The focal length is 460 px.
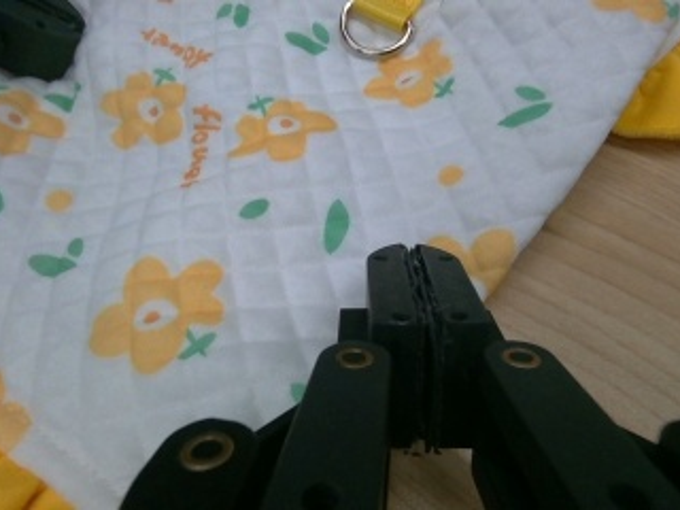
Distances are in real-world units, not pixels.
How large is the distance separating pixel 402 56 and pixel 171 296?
0.101 meters

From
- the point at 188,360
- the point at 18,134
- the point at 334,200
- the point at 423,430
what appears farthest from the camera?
the point at 18,134

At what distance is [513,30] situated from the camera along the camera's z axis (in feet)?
0.418

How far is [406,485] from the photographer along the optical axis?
9.5cm

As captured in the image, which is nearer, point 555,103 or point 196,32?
point 555,103

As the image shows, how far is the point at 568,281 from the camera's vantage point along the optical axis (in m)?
0.112

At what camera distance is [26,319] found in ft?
0.373

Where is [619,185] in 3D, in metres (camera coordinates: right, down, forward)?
(0.078, -0.019, 0.124)

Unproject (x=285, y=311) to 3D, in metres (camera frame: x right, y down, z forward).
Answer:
(-0.012, 0.013, 0.105)

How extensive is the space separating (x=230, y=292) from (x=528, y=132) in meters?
0.085

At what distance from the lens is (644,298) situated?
10.7 cm

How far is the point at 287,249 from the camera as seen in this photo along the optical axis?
0.113 meters

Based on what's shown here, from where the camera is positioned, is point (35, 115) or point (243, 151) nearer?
point (243, 151)

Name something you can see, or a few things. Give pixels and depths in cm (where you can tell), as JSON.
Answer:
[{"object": "dress", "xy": [183, 192], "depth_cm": 12.5}, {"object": "metal ring", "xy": [377, 26]}]

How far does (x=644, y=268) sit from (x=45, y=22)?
7.52 inches

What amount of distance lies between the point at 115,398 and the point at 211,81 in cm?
9.6

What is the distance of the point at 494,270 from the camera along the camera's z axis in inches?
4.29

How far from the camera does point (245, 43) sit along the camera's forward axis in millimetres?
150
